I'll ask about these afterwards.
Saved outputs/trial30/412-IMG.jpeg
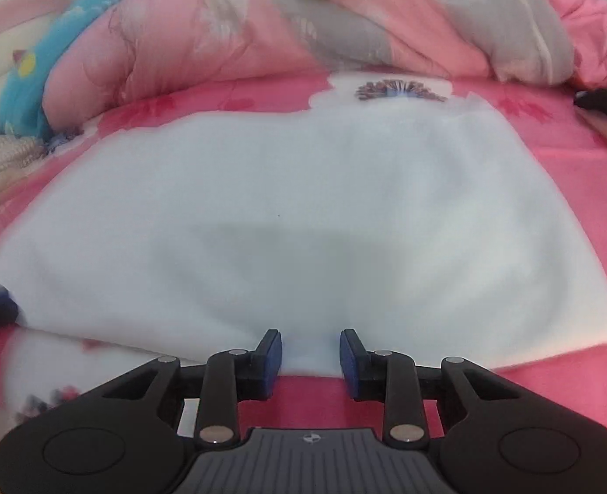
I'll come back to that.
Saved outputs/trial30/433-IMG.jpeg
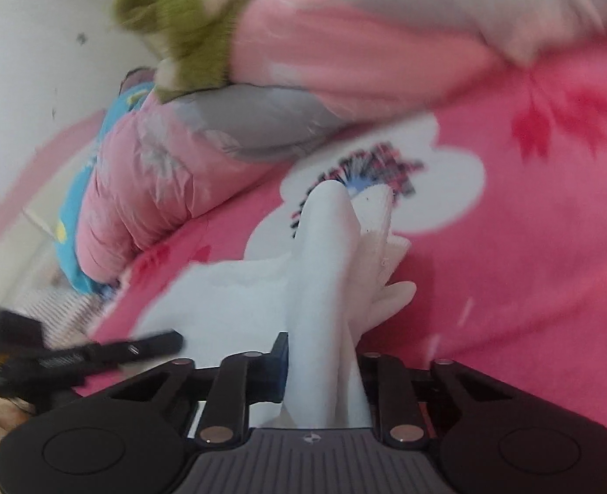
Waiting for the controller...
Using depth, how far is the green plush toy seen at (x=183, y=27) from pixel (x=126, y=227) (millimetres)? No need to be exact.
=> About 425 mm.
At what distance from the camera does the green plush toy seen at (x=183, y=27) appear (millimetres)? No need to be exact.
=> About 274 mm.
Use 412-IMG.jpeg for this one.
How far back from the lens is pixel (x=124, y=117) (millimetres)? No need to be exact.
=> About 480 mm.
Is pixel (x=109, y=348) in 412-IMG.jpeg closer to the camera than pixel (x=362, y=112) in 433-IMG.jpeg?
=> Yes.
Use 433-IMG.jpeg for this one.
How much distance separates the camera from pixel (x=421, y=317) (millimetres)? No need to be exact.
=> About 160 mm.
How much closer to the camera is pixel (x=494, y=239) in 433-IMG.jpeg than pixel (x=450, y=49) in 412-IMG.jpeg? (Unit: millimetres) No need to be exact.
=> 263 mm.
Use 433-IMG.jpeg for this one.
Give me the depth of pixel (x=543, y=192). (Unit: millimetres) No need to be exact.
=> About 159 mm.
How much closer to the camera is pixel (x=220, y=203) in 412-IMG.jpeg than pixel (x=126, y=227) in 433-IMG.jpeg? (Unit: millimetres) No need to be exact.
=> 356 mm.
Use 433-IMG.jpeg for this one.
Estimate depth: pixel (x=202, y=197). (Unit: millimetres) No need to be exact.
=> About 454 mm.
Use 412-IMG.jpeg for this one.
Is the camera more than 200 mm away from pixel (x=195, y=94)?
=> Yes.
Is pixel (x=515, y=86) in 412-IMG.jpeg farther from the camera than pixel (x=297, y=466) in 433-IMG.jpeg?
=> Yes.
